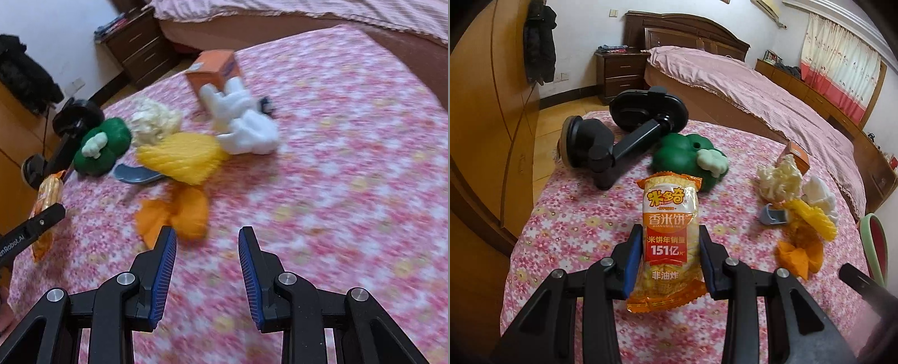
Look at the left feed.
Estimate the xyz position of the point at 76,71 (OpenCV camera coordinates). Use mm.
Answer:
(-1175, -876, 1524)

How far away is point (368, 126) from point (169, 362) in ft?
0.788

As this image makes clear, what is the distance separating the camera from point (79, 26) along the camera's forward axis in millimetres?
1331

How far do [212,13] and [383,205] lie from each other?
3.793 feet

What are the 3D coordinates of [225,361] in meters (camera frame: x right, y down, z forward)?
(0.003, 0.113, 0.122)

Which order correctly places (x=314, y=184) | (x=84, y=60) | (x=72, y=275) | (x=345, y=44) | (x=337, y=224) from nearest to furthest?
1. (x=337, y=224)
2. (x=314, y=184)
3. (x=72, y=275)
4. (x=345, y=44)
5. (x=84, y=60)

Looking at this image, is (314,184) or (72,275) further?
(72,275)

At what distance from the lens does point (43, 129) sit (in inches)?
43.94

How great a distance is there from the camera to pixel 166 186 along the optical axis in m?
0.222

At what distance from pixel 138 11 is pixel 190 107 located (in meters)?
1.745

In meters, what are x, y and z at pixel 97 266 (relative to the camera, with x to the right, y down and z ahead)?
(-0.119, 0.083, 0.198)

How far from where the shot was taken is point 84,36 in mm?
1407

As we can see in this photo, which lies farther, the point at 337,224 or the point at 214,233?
the point at 214,233

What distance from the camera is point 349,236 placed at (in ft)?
0.463

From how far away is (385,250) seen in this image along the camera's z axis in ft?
0.411

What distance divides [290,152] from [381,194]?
0.083 meters

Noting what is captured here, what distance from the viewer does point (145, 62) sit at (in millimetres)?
1526

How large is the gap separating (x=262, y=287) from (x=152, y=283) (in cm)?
3.8

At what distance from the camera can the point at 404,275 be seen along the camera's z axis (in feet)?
0.363

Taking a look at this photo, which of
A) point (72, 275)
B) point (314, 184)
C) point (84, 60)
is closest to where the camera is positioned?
point (314, 184)

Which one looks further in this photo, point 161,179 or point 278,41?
point 278,41

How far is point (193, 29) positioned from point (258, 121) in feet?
4.284

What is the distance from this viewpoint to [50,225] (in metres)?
0.190
